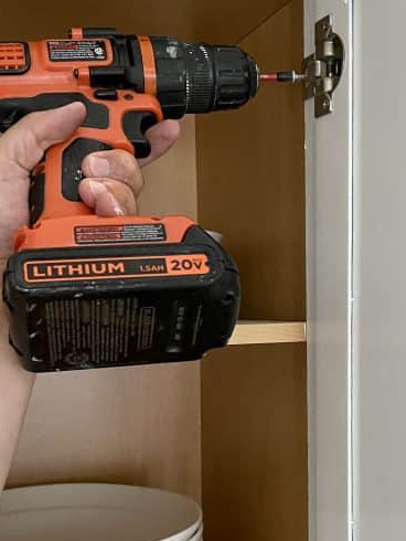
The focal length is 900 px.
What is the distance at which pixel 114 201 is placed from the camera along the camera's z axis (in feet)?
2.27

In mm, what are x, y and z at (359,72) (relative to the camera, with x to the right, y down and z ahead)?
(134, -169, 777)

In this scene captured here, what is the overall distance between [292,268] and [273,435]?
0.64ft

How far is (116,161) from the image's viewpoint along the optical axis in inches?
28.8

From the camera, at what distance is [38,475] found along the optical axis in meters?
1.20

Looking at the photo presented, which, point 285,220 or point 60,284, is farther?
point 285,220

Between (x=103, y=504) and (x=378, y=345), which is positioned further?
(x=103, y=504)

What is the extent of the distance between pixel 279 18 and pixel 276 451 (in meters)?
0.48

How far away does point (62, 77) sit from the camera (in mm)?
735

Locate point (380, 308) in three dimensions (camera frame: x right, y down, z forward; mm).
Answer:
(146, 31, 733)

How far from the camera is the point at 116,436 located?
124 centimetres

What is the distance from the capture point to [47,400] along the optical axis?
1216mm

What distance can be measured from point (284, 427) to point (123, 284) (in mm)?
421

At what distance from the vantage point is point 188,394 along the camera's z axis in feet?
4.19

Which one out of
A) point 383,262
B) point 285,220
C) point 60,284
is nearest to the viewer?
point 60,284

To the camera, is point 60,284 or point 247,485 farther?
point 247,485

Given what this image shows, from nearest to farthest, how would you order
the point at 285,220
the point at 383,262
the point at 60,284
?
the point at 60,284
the point at 383,262
the point at 285,220

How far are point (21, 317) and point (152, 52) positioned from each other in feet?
0.84

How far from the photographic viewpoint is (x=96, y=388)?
4.05 feet

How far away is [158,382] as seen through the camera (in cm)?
126

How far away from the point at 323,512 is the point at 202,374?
0.46m

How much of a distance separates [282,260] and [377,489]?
1.05 ft

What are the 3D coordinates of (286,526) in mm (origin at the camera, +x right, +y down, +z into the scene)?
(91, 279, 965)
